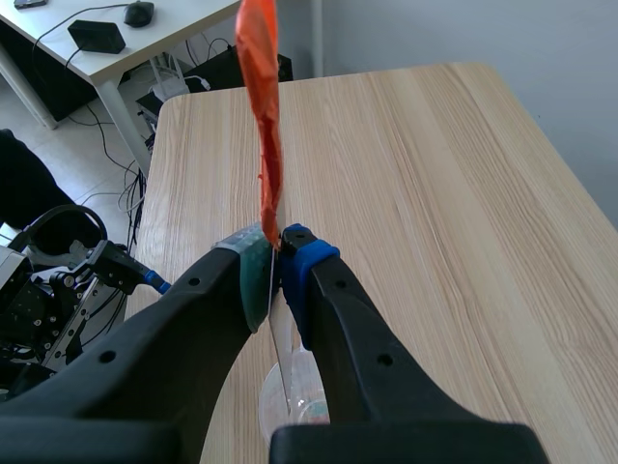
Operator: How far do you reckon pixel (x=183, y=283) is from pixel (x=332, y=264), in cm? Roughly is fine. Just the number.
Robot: 4
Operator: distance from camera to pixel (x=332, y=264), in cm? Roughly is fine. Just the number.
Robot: 10
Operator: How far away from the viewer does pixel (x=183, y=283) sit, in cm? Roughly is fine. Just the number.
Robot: 9
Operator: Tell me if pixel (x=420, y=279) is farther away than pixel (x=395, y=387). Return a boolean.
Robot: True
